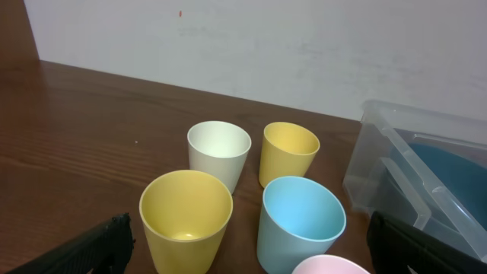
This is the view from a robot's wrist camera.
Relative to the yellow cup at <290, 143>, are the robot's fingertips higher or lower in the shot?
lower
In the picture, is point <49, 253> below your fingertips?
yep
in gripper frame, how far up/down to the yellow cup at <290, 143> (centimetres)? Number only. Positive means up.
-9.3
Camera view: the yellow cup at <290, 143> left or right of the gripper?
right
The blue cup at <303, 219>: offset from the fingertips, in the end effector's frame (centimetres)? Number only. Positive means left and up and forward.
-6.5, -12.9, 13.4
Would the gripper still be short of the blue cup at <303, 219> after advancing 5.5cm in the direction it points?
yep
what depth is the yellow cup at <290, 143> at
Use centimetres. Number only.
35.9
